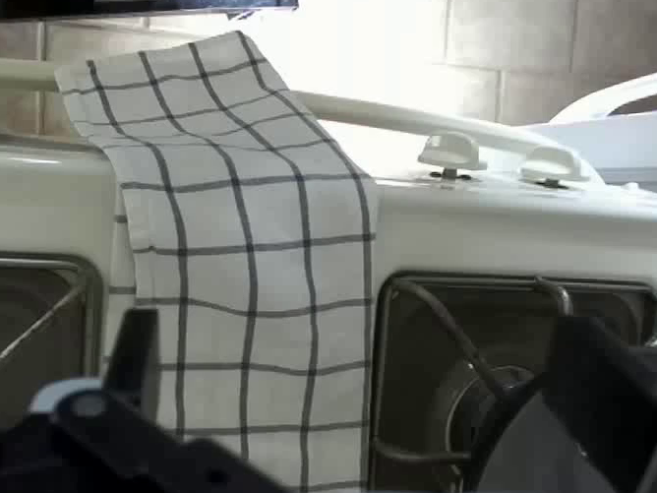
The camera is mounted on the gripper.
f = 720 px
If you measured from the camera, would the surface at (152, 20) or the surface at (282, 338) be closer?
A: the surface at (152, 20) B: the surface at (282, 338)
B

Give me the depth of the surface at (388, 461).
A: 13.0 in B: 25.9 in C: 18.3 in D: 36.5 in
C

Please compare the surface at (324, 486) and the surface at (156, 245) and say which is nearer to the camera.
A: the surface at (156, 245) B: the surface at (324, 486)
A

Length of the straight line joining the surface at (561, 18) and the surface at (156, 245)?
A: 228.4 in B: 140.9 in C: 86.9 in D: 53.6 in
D

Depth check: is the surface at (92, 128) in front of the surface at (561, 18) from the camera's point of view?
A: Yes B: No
A

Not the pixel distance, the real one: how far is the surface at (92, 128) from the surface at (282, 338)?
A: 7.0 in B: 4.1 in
A

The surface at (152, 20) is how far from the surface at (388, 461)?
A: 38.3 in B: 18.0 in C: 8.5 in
A

